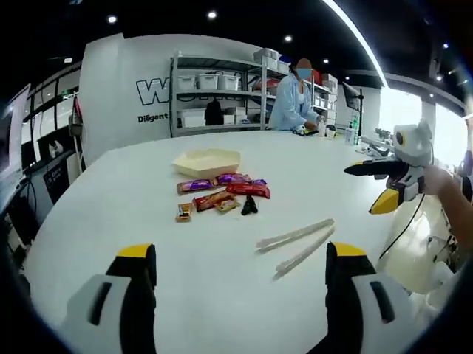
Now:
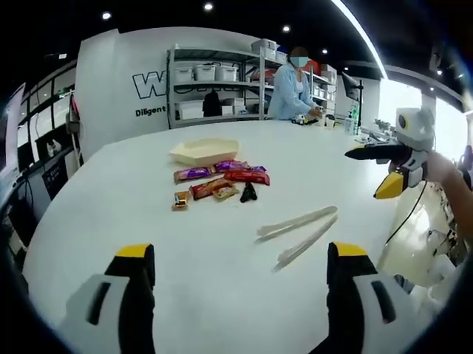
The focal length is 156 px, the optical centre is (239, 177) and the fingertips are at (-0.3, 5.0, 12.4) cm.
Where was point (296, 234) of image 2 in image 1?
[294, 246]
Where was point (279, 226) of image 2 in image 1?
[278, 238]
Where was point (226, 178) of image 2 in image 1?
[228, 190]
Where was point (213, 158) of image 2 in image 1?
[216, 170]
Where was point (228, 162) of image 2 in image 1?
[229, 175]
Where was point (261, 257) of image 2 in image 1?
[261, 267]
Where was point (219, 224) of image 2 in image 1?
[221, 236]
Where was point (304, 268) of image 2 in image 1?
[301, 277]
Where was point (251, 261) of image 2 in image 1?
[251, 271]
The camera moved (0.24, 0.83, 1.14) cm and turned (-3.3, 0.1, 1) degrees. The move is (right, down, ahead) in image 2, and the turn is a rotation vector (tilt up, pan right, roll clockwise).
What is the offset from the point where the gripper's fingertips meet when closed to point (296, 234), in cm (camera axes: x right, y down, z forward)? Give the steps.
In image 1: (294, 246)
Lens distortion: too large to triangulate
Depth ≈ 18.8 cm
Right of the camera ≈ 7.5 cm
Down from the camera ≈ 7.6 cm
Offset = (right, down, depth) - fingertips = (7.5, 7.6, 18.8) - (-0.3, 5.0, 12.4) = (7.8, 2.6, 6.4) cm
Between the fingers? no
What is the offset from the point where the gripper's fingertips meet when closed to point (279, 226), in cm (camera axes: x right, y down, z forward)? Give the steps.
In image 1: (278, 238)
Lens distortion: small
Corrected for the turn = (278, 238) rotated by (3.3, -0.1, -1) degrees = (278, 227)
Parallax in x = 278 - 279 = -1 px, too small to triangulate
Depth ≈ 19.1 cm
Right of the camera ≈ 5.2 cm
Down from the camera ≈ 6.3 cm
Offset = (right, down, depth) - fingertips = (5.2, 6.3, 19.1) - (-0.3, 5.0, 12.4) = (5.5, 1.3, 6.7) cm
Between the fingers? no
